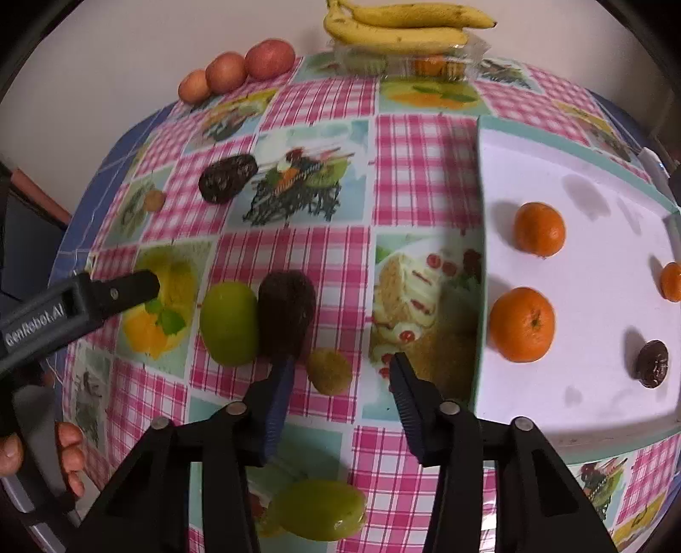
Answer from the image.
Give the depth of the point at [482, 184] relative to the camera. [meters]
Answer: 0.128m
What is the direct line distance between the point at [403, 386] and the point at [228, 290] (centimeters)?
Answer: 10.6cm
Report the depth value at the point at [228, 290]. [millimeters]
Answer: 140mm
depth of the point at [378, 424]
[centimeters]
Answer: 13.1cm
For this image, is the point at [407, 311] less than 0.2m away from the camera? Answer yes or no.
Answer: yes
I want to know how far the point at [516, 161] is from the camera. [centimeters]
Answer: 15.6cm
